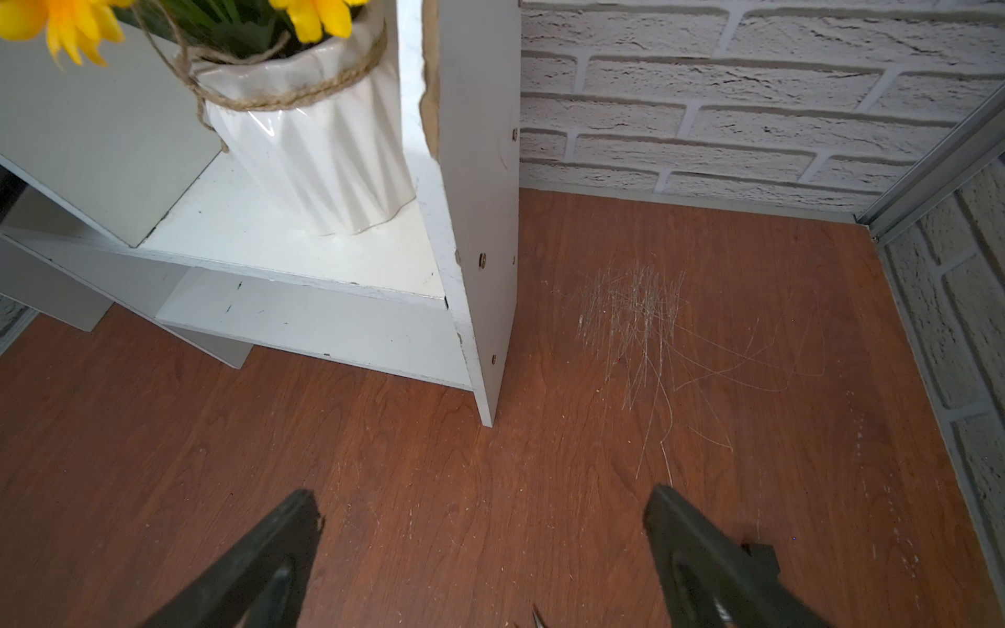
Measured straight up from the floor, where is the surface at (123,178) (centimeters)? 26.4 centimeters
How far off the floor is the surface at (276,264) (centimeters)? 24.2 centimeters
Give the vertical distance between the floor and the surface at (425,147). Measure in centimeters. 31.7 centimeters
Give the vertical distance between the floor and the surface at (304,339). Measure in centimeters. 11.7 centimeters
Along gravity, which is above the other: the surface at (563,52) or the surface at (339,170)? the surface at (339,170)
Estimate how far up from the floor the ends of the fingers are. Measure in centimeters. 27.6 centimeters
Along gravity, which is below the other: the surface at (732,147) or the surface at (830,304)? the surface at (830,304)
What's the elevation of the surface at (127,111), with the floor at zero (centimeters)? 28.2 centimeters
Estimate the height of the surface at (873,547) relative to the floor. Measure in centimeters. 0.0 centimeters
